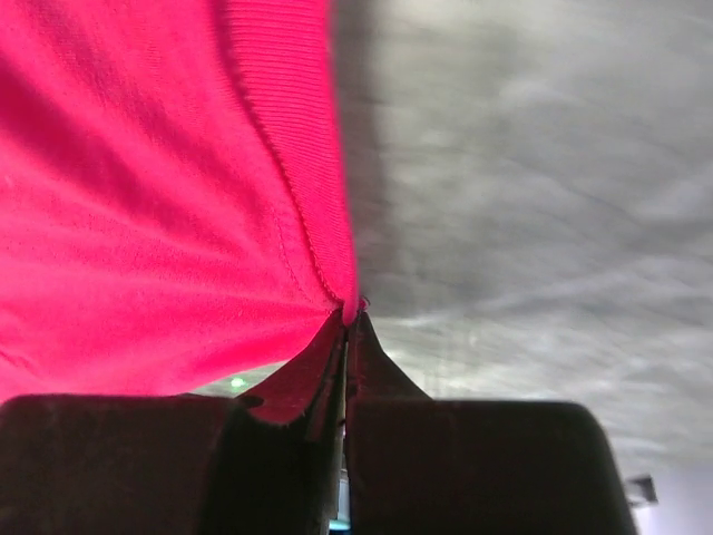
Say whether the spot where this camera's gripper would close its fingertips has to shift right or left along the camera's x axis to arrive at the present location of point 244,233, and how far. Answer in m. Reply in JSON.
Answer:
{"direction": "left", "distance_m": 0.028}

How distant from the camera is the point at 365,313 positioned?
0.140 metres

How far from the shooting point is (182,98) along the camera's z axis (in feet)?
0.301

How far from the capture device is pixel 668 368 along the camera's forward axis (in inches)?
6.20

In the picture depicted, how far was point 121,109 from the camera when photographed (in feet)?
0.308

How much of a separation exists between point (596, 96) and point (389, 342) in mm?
115

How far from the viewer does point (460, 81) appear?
0.272 ft

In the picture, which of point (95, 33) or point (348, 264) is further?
point (348, 264)

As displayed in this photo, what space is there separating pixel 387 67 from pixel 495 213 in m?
0.046

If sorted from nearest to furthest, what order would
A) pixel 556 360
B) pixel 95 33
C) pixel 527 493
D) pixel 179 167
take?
pixel 527 493, pixel 95 33, pixel 179 167, pixel 556 360

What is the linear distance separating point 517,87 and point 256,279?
91 mm

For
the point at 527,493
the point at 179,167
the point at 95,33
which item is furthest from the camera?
the point at 179,167

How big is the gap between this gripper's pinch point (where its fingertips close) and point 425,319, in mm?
27

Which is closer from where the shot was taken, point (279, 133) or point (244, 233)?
point (279, 133)

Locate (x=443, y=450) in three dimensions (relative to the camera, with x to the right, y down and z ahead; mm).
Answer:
(6, 13, 31)

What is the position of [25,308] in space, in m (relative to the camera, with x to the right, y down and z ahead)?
(-0.126, 0.016, 0.161)

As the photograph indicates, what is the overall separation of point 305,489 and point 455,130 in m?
0.072

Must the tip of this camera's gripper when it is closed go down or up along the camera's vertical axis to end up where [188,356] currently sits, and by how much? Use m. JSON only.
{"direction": "down", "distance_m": 0.019}

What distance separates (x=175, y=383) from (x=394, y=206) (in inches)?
5.83

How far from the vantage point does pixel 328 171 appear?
4.01 inches

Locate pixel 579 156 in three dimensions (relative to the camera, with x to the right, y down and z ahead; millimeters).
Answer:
(45, -23, 92)

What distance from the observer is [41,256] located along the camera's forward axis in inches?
5.36

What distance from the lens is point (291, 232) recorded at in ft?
0.391

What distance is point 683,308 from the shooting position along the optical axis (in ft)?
0.421

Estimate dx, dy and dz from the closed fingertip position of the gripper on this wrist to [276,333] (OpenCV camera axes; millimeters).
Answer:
(-27, 7, 12)

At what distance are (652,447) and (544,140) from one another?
214 millimetres
